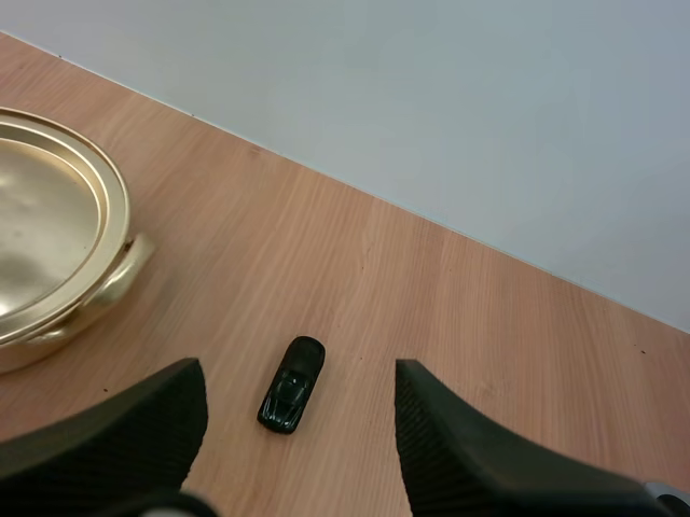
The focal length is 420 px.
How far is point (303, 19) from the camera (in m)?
0.330
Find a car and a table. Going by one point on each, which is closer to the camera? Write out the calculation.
Car: pixel (292, 400), depth ~ 27.4 cm
Table: pixel (453, 324), depth ~ 37.6 cm
Depths: 27.4 < 37.6
Answer: car
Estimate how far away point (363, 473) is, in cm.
27.9
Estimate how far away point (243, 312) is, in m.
0.318
